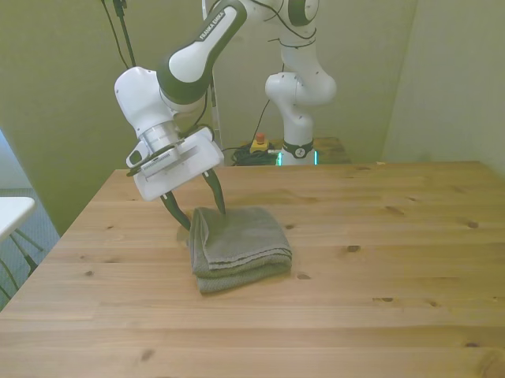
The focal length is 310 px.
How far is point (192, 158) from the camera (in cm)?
63.5
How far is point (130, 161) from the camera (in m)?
0.645
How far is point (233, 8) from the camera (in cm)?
62.0
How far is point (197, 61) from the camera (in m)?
0.562
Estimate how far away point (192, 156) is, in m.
0.634
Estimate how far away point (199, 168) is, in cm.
63.6
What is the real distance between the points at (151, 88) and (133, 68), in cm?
5.1
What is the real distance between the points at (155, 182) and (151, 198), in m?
0.037
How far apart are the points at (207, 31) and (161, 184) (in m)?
0.317
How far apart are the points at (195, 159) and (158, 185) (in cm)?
10.3
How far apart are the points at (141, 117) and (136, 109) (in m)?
0.018
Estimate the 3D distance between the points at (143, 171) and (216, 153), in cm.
16.6
